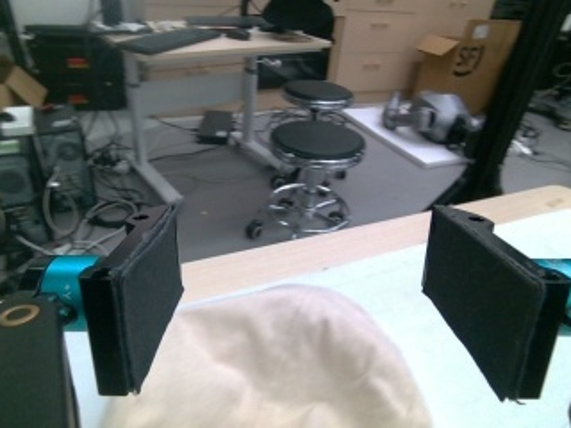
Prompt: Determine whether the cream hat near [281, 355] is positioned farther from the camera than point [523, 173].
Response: No

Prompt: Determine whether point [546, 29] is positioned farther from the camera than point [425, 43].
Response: No

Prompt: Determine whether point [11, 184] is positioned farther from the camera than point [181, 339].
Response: Yes

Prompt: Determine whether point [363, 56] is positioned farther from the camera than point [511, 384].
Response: Yes

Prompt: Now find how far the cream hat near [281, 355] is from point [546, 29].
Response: Approx. 51.5 inches

